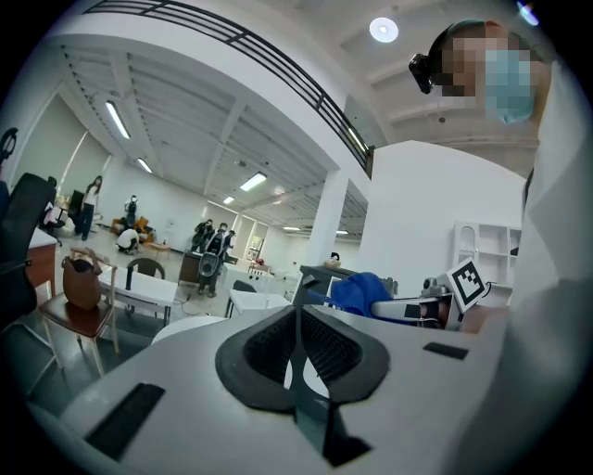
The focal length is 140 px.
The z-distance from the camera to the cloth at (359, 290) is 21 cm.
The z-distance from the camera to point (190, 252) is 256 cm.
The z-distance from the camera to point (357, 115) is 272 cm.
